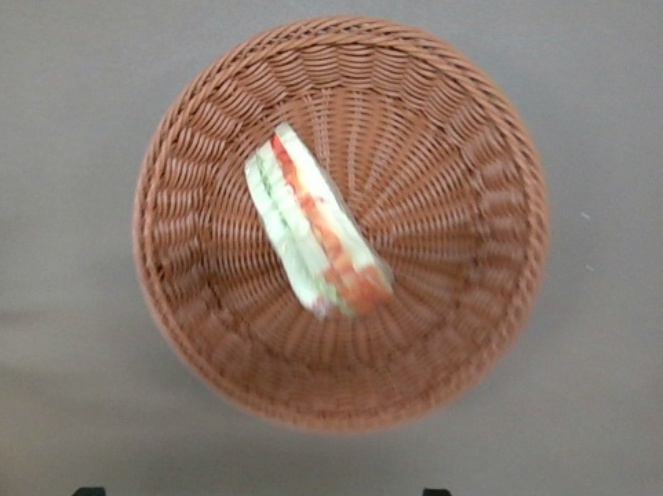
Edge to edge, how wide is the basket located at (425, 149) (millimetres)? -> 287 millimetres
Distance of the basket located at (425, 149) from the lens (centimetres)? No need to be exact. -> 39 centimetres
